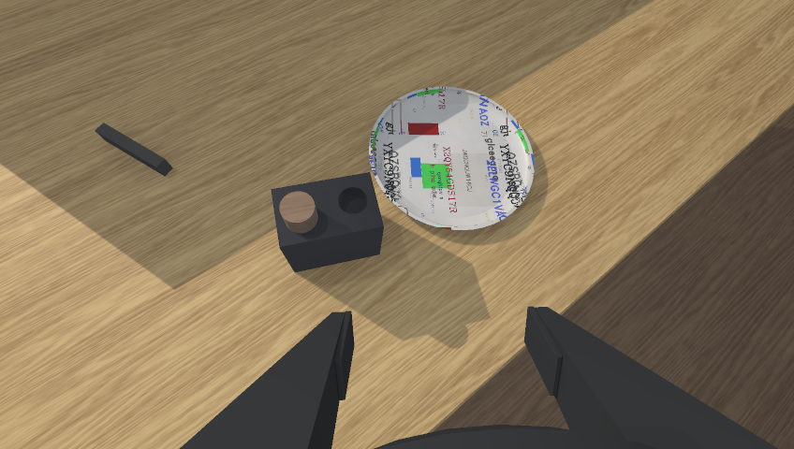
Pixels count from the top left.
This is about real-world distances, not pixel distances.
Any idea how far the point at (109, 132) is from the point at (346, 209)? 222 mm
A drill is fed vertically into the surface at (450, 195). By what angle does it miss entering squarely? 0°
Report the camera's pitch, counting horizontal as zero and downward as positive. 67°
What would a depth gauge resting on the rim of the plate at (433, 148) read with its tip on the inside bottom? 9 mm
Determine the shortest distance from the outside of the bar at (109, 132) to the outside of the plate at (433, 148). 171 mm
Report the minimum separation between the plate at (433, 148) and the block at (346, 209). 16 mm
